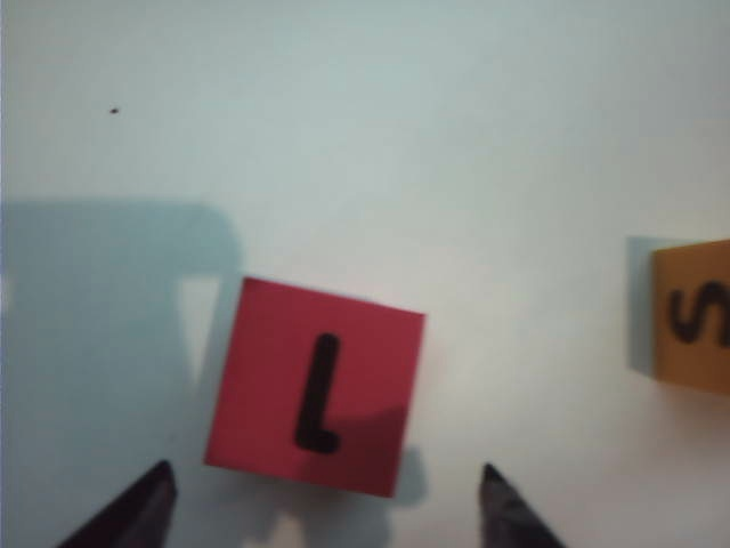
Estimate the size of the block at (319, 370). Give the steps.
Actual span: about 5.0 cm
Edges: (298, 479), (335, 295)
Apparent span = sqrt((335 - 298)^2 + (479 - 295)^2) = 188 px
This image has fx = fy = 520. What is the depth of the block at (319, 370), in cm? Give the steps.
Distance from the camera = focal length * actual span / apparent span = 520 * 5.0 / 188 = 13.8 cm
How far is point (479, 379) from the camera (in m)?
0.19
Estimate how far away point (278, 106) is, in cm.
19.5
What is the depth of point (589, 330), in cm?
19.9
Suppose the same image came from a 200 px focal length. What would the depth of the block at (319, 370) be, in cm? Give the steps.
Distance from the camera = focal length * actual span / apparent span = 200 * 5.0 / 188 = 5.3 cm
